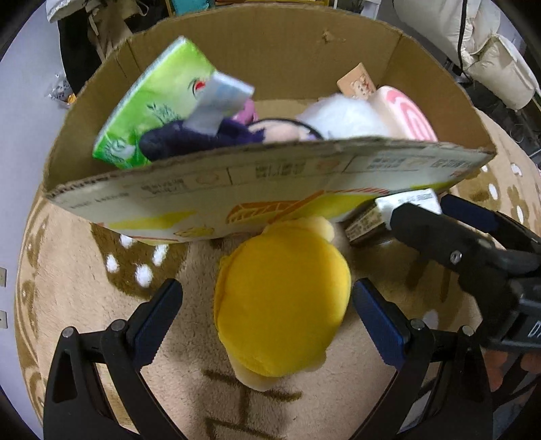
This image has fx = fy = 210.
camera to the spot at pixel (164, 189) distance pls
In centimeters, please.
approx. 6.2 centimeters
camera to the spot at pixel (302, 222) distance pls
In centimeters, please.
approx. 12.5 centimeters
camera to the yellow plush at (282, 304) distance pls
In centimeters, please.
approx. 10.0 centimeters
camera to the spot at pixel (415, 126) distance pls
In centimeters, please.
approx. 10.4 centimeters
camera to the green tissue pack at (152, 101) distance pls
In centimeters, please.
approx. 7.4 centimeters
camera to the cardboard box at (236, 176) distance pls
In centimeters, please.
approx. 6.3 centimeters
